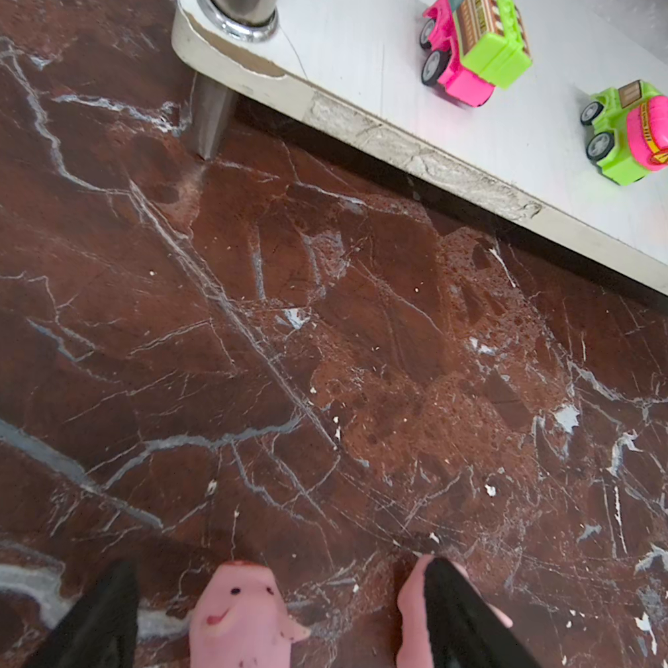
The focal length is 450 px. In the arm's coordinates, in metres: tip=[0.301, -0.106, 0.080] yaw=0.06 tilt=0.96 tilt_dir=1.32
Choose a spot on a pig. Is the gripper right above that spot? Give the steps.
Pig: at (243, 629)
Going straight down, the gripper lands at: (205, 575)
Gap right in the picture ≈ 0.008 m
Gap up in the picture ≈ -0.013 m
Picture right, in the arm's axes = (cos(yaw), sin(yaw)) = (cos(0.06), sin(0.06)) = (0.998, 0.060)
Picture up, in the arm's axes = (-sin(yaw), cos(yaw)) = (-0.060, 0.998)
Move = gap right × picture right + gap up × picture up = 0.008 × (0.998, 0.060) + (-0.013) × (-0.060, 0.998) = (0.009, -0.012) m
New position = tip + move = (0.301, -0.106) + (0.009, -0.012) = (0.310, -0.118) m
Distance to move = √(0.009² + (-0.012)²) = 0.015 m
Lined up (within 0.02 m)? 0.015 < 0.02, so yes
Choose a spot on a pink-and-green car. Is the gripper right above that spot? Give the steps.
Pink-and-green car: at (472, 33)
Going straight down, the gripper lands at: (205, 575)
Gap right in the picture ≈ 0.070 m
Gap up in the picture ≈ 0.176 m
Picture right, in the arm's axes = (cos(yaw), sin(yaw)) = (cos(0.06), sin(0.06)) = (0.998, 0.060)
Picture up, in the arm's axes = (-sin(yaw), cos(yaw)) = (-0.060, 0.998)
Move = gap right × picture right + gap up × picture up = 0.070 × (0.998, 0.060) + 0.176 × (-0.060, 0.998) = (0.059, 0.180) m
New position = tip + move = (0.301, -0.106) + (0.059, 0.180) = (0.360, 0.074) m
Distance to move = √(0.059² + 0.180²) = 0.189 m
Lined up (within 0.02 m)? 0.189 ≥ 0.02, so no
